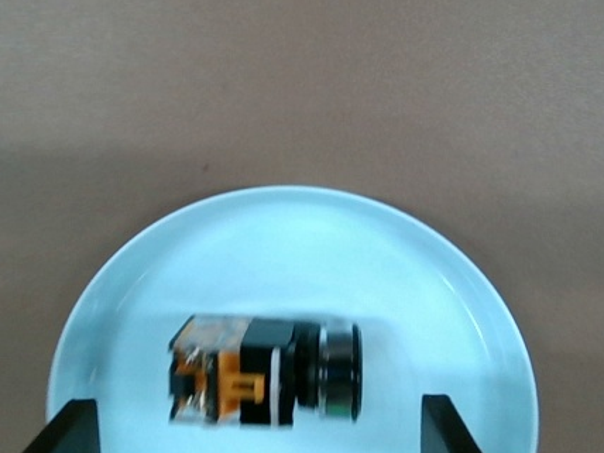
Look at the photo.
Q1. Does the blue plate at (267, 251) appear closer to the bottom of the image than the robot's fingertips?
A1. No.

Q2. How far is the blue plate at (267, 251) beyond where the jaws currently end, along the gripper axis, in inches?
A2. 2.1 in more.

